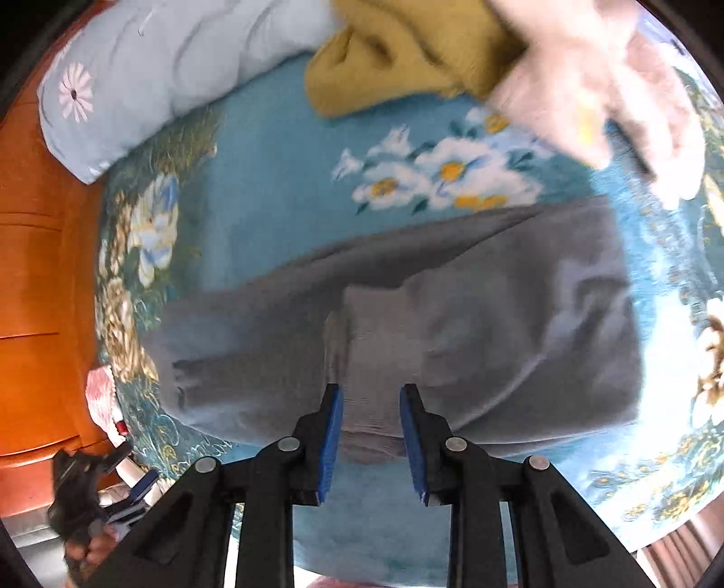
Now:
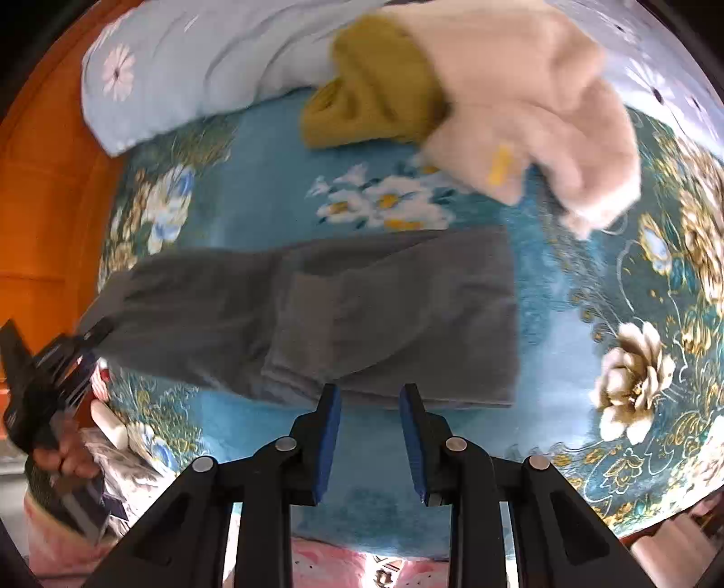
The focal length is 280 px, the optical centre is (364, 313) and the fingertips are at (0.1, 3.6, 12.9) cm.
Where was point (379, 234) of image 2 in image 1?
[451, 219]
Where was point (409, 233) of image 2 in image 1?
[491, 213]
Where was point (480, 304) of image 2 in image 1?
[603, 303]
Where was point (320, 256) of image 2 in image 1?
[375, 257]
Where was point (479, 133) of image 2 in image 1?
[565, 77]
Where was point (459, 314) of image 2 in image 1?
[582, 320]
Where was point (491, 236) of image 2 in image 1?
[600, 211]
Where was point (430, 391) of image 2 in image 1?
[560, 428]
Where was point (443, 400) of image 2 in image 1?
[574, 436]
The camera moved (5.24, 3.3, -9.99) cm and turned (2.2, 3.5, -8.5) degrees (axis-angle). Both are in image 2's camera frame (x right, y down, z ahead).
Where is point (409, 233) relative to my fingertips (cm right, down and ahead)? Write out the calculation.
Match in image 1: (491, 213)
Lens distortion: too large to triangulate
Depth by eye ≈ 30.7 cm
Right of the camera ≈ 5.1 cm
Down from the camera ≈ -9.2 cm
Offset = (right, down, depth) - fingertips = (5.1, -9.2, 30.7) - (0.1, 3.6, 12.9) = (5.0, -12.8, 17.8) cm
Between the fingers? no
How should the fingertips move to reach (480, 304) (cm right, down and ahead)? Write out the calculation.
Match in image 1: (603, 303)
Lens distortion: too large to triangulate
Depth by eye ≈ 26.3 cm
Right of the camera ≈ 11.6 cm
Down from the camera ≈ -0.9 cm
Offset = (right, down, depth) - fingertips = (11.6, -0.9, 26.3) - (0.1, 3.6, 12.9) = (11.5, -4.5, 13.4) cm
Between the fingers? no
